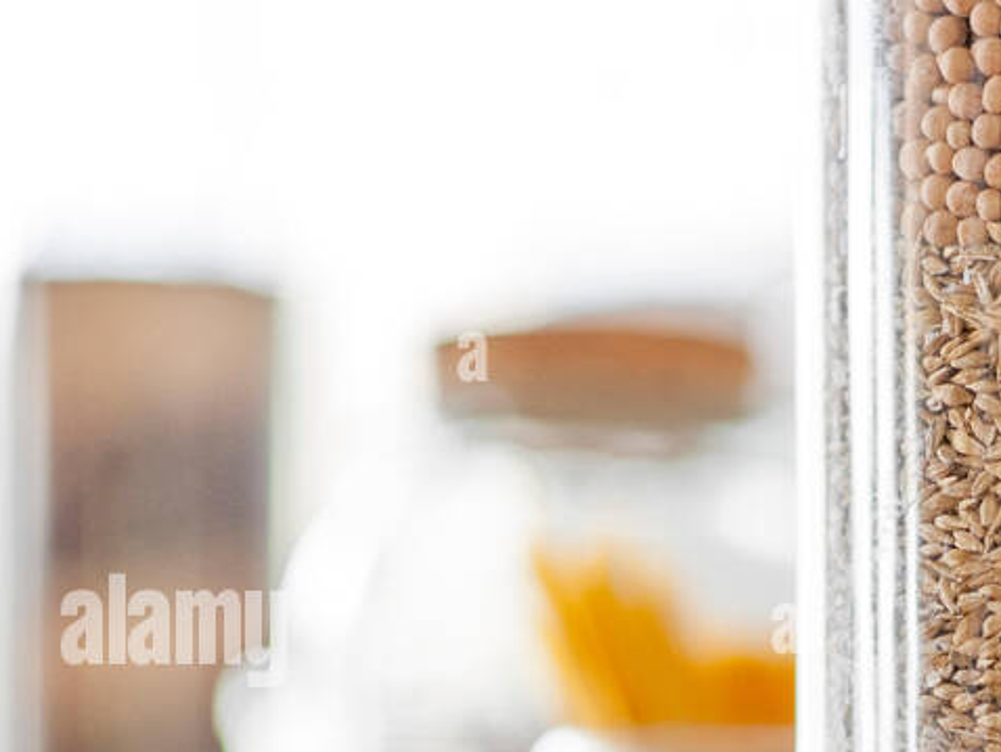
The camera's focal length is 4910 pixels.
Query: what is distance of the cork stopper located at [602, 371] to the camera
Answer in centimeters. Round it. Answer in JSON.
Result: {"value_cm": 113}
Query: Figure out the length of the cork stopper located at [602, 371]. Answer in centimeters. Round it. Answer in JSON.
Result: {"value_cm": 7}
